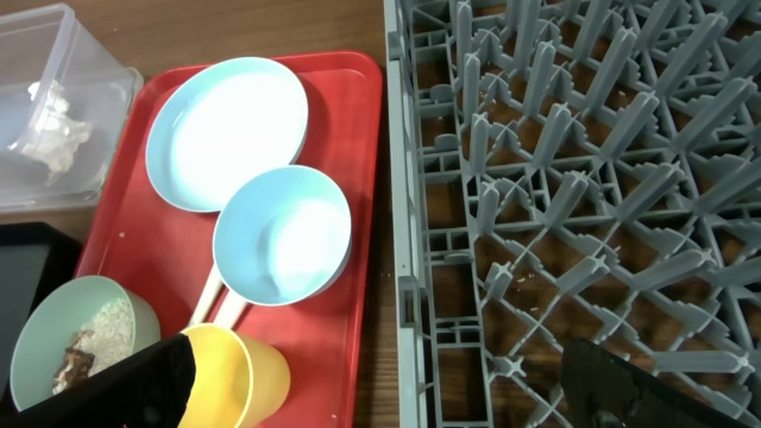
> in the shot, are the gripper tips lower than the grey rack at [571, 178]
Yes.
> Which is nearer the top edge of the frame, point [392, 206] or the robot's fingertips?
Point [392, 206].
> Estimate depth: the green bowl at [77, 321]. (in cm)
35.0 cm.
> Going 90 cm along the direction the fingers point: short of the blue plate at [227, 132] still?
No.
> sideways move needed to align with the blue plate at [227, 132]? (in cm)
Left: 16.5 cm.
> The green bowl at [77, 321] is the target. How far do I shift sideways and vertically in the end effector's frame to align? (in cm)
Left: 27.5 cm, then down: 16.5 cm.
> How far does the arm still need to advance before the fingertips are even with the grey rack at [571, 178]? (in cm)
15.3 cm.
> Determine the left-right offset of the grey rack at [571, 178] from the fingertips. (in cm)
Right: 11.9 cm.
